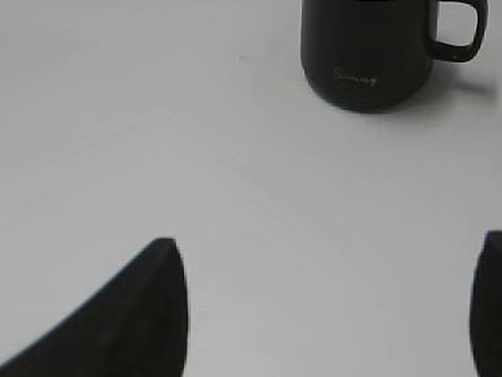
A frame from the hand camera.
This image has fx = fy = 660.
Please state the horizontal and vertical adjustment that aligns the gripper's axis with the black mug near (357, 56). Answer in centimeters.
right by 1.9 cm, down by 3.9 cm
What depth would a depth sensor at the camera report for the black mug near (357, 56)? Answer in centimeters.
39.3 cm
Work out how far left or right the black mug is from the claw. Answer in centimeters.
right by 1.9 cm
